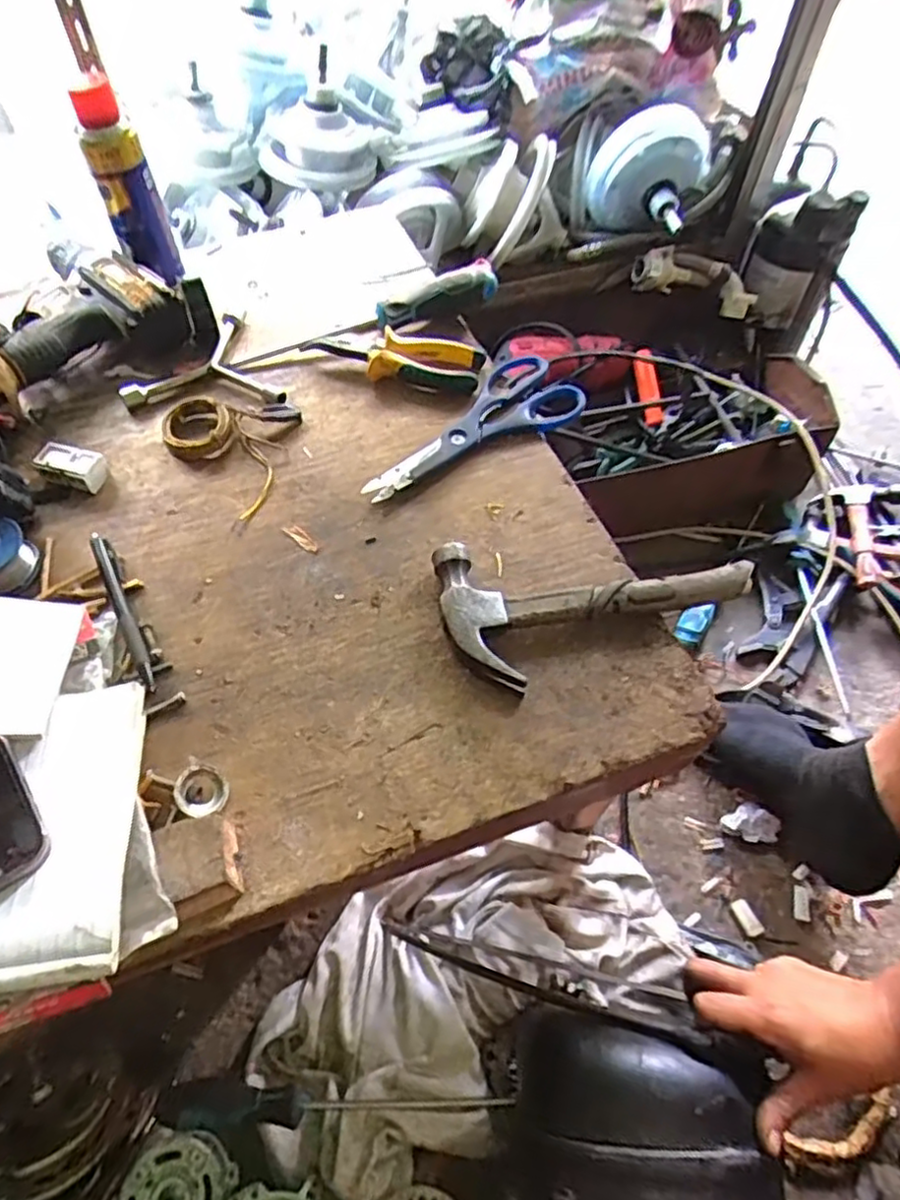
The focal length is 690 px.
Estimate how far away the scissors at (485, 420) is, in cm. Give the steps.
Opposite edges: (361, 491), (586, 395)
Real size across the line of sight ~ 19.5 cm
Size in the image = sqrt((586 - 361)**2 + (491 - 395)**2) = 245 px
Distance from the camera = focal length * real size / size in the image = 690 * 19.5 / 245 = 54.9 cm
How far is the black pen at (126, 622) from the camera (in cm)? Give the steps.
Opposite edges: (96, 533), (152, 691)
Real size across the line of sight ~ 11.4 cm
Size in the image = sqrt((152 - 96)**2 + (691 - 533)**2) = 168 px
Distance from the camera = focal length * real size / size in the image = 690 * 11.4 / 168 = 46.8 cm
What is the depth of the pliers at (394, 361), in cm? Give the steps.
Opposite edges: (305, 344), (483, 369)
Real size across the line of sight ~ 15.6 cm
Size in the image = sqrt((483 - 305)**2 + (369 - 344)**2) = 180 px
Distance from the camera = focal length * real size / size in the image = 690 * 15.6 / 180 = 59.8 cm
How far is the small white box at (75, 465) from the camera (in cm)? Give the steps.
Opposite edges: (35, 455), (108, 479)
Real size across the line of sight ~ 6.0 cm
Size in the image = sqrt((108 - 35)**2 + (479 - 455)**2) = 77 px
Distance from the camera = focal length * real size / size in the image = 690 * 6.0 / 77 = 53.8 cm
